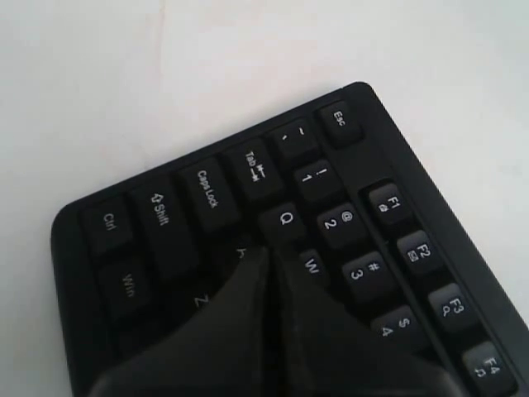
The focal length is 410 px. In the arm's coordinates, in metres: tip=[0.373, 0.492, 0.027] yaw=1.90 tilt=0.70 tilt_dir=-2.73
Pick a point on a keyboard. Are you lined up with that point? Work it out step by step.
Keyboard: pixel (207, 190)
Spot straight below the gripper: (272, 303)
Offset right in the image: about -0.025 m
Offset up in the image: about 0.039 m
Image right, in the arm's axes = (cos(yaw), sin(yaw)) = (cos(1.90), sin(1.90)) = (-0.323, 0.946)
Image up, in the arm's axes = (-sin(yaw), cos(yaw)) = (-0.946, -0.323)
Move = offset right * image right + offset up * image up = -0.025 * (-0.323, 0.946) + 0.039 * (-0.946, -0.323) = (-0.029, -0.036) m
Target = tip + move = (0.373, 0.492) + (-0.029, -0.036) = (0.344, 0.456) m
Length of the move = sqrt((-0.029)^2 + (-0.036)^2) = 0.046 m
Lined up (within 0.02 m)? 0.046 >= 0.02, so no
